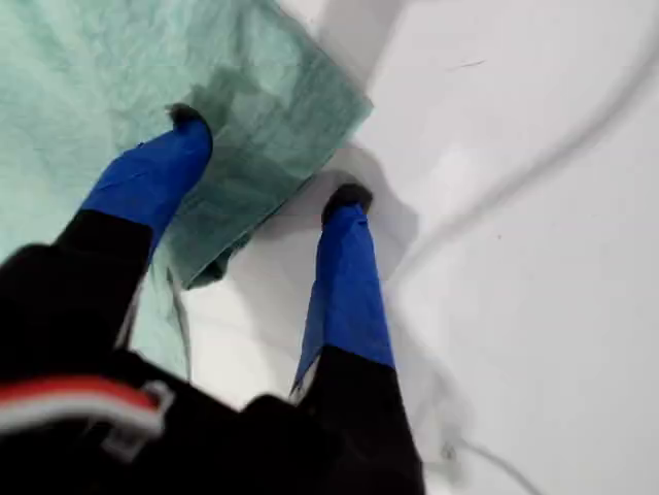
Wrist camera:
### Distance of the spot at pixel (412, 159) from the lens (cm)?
The camera is 16.8 cm from the spot at pixel (412, 159).

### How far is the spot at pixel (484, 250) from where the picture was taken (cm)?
Its depth is about 17.2 cm.

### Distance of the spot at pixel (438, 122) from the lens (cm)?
Its depth is about 16.0 cm.

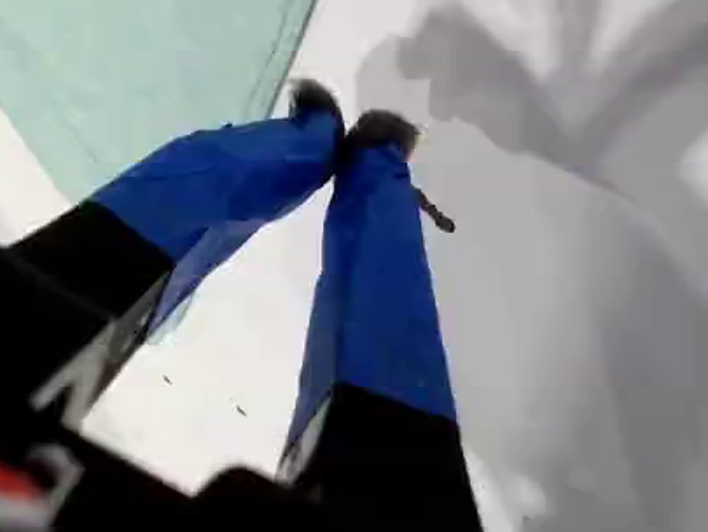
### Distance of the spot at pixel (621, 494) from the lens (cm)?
The camera is 16.3 cm from the spot at pixel (621, 494).

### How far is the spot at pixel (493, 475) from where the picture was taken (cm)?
Its depth is about 18.5 cm.

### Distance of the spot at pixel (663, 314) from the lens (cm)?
Its depth is about 14.7 cm.

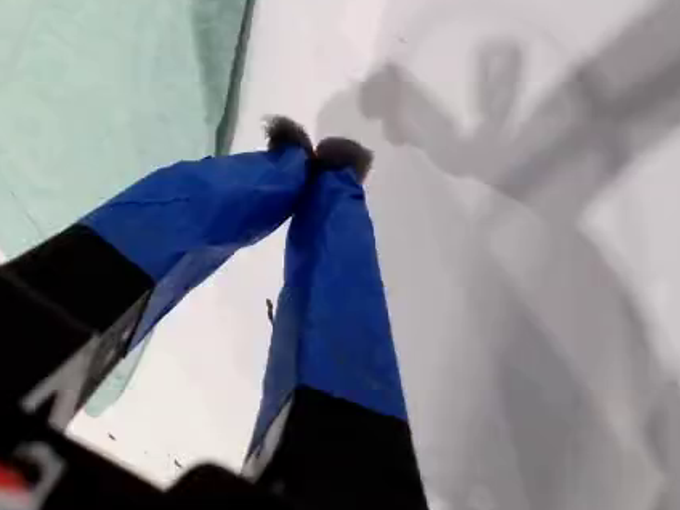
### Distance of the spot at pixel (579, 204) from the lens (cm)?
The camera is 15.0 cm from the spot at pixel (579, 204).

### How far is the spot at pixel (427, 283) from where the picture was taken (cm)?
Its depth is about 17.9 cm.

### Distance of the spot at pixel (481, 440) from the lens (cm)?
Its depth is about 17.8 cm.

